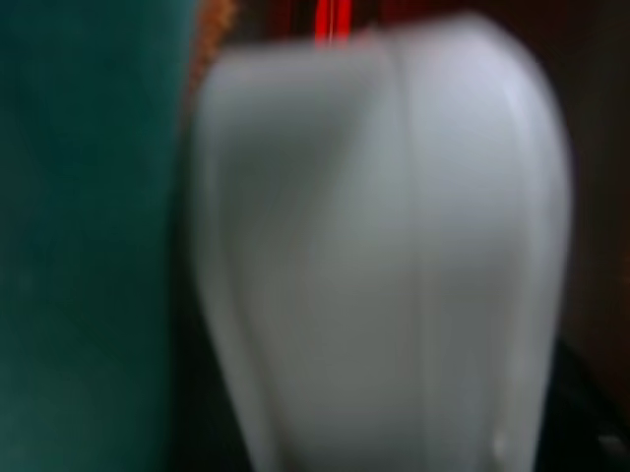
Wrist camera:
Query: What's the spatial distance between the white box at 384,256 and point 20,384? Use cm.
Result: 7.5cm
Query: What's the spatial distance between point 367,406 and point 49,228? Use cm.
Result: 7.3cm
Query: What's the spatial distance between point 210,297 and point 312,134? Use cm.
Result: 4.4cm
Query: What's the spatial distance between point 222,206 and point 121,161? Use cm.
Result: 2.2cm
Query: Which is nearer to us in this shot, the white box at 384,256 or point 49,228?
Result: Point 49,228
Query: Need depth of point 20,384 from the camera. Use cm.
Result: 6.9cm
